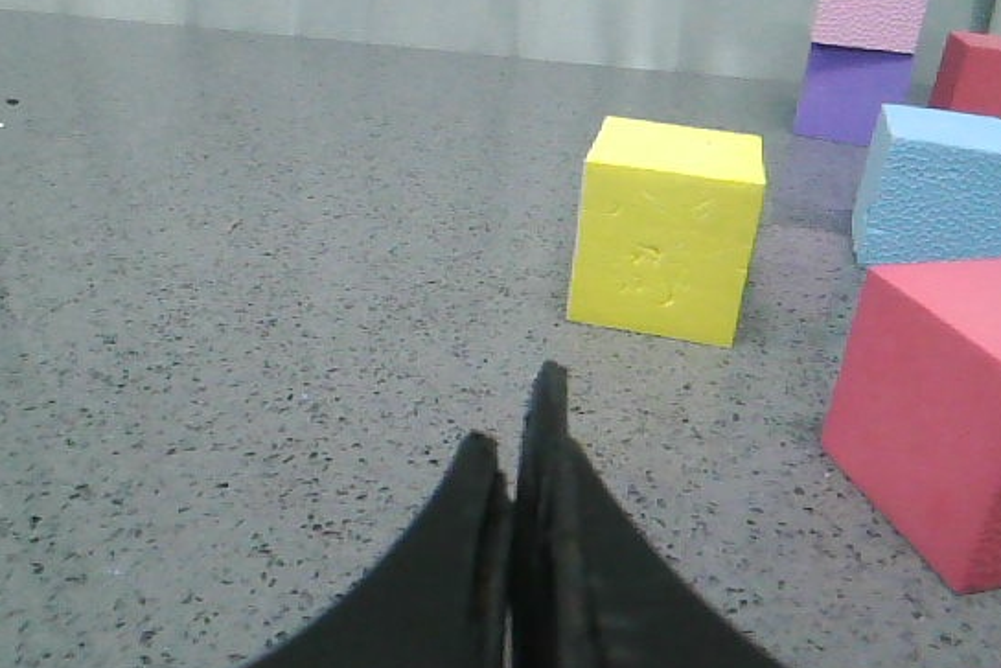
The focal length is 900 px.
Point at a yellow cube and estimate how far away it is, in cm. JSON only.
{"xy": [667, 227], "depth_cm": 30.5}
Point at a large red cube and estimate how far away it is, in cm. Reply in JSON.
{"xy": [987, 416], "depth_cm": 20.7}
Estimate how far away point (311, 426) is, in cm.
25.8
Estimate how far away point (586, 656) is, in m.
0.073
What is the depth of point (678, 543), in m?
0.227
